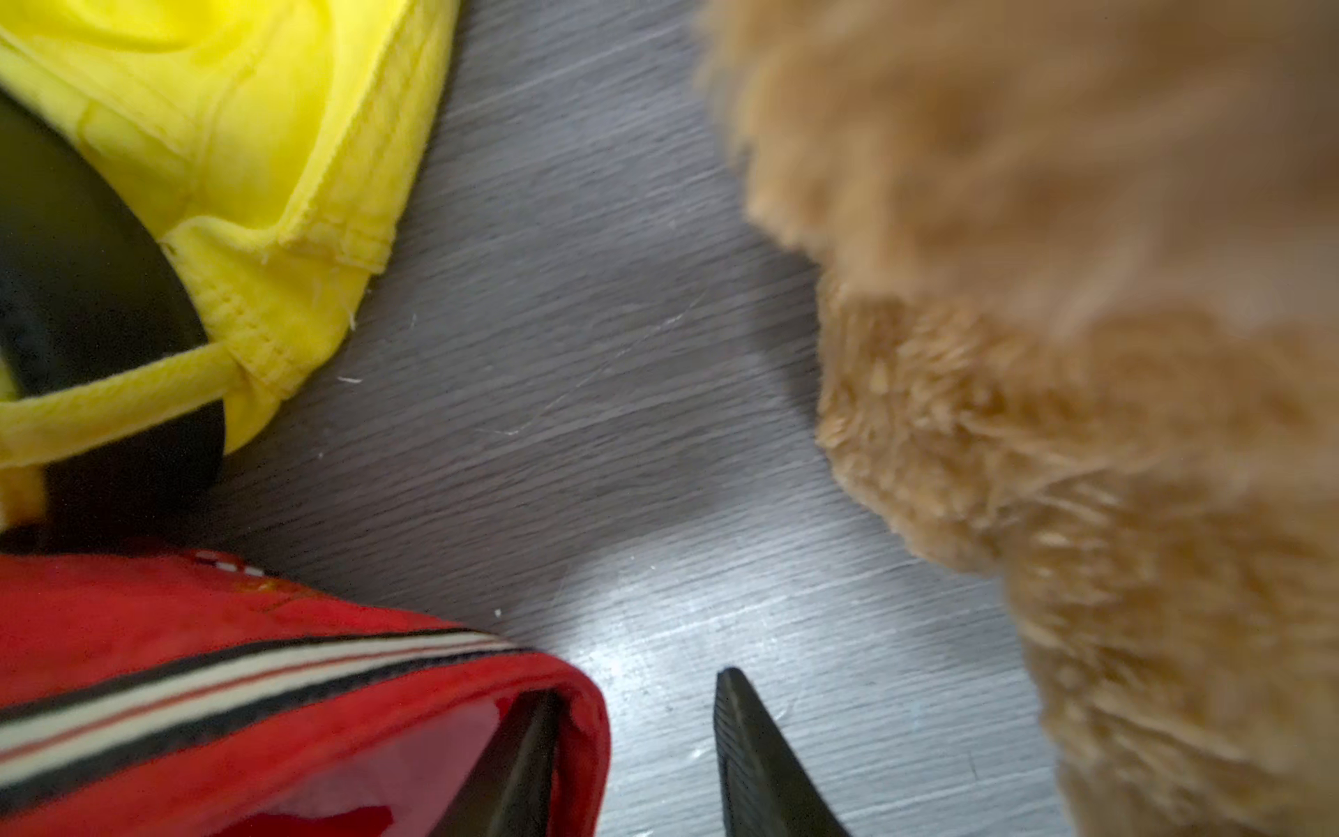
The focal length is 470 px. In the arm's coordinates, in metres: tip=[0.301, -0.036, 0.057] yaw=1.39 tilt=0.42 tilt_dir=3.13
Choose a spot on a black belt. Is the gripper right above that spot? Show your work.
Black belt: pixel (95, 300)
Going straight down, the gripper lands at: (661, 595)
Offset right in the picture ≈ -0.122 m
Offset up in the picture ≈ 0.074 m
Picture right, in the arm's axes = (cos(yaw), sin(yaw)) = (cos(1.39), sin(1.39)) = (0.180, 0.984)
Picture up, in the arm's axes = (-sin(yaw), cos(yaw)) = (-0.984, 0.180)
Move = offset right × picture right + offset up × picture up = -0.122 × (0.180, 0.984) + 0.074 × (-0.984, 0.180) = (-0.095, -0.107) m
Target = tip + move = (0.301, -0.036) + (-0.095, -0.107) = (0.206, -0.143) m
Length of the move = √((-0.095)² + (-0.107)²) = 0.143 m
Lined up (within 0.02 m)? 0.143 ≥ 0.02, so no
